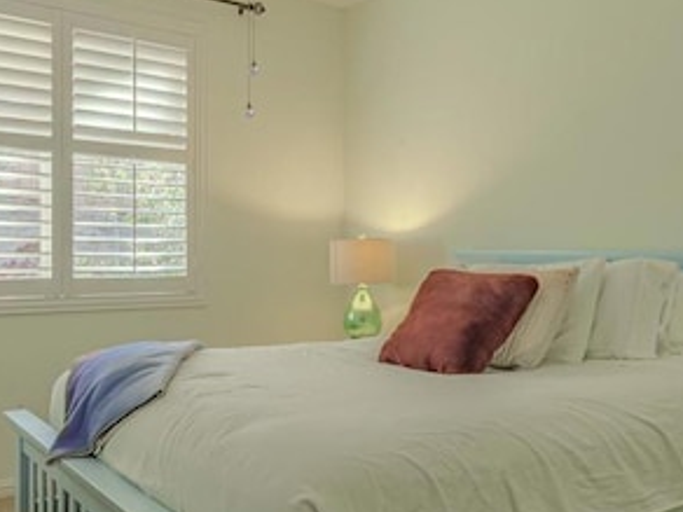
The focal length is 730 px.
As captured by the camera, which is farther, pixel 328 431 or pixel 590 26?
pixel 590 26

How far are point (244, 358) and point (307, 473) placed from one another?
110 cm

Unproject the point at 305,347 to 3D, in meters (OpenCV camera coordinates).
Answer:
(-0.14, 0.36, 2.86)

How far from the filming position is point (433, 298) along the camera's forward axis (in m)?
2.67

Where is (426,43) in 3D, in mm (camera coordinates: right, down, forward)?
(488, -1217, 4164)

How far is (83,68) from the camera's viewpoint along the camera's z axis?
3.74 m

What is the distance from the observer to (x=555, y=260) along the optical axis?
3.28 metres

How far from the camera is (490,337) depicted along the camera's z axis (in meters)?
2.45

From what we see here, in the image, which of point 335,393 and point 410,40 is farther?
point 410,40

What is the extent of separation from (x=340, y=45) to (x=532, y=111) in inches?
65.4

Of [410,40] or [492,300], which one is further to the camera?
[410,40]

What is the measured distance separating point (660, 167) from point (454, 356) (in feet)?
4.39

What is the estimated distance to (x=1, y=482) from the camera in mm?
3533

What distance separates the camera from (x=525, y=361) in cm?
251

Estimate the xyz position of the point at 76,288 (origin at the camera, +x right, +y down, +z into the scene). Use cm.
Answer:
(-136, 17, 374)

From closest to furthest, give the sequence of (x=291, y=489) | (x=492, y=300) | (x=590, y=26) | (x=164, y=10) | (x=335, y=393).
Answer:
(x=291, y=489), (x=335, y=393), (x=492, y=300), (x=590, y=26), (x=164, y=10)

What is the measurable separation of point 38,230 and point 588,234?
8.66 feet

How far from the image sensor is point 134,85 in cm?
390

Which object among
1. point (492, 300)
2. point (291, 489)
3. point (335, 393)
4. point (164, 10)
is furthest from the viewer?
point (164, 10)

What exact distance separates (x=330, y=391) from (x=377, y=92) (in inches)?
114

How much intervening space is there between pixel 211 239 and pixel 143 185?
1.63 ft

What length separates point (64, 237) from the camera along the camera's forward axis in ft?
12.1

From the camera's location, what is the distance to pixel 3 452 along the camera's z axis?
3.54 m
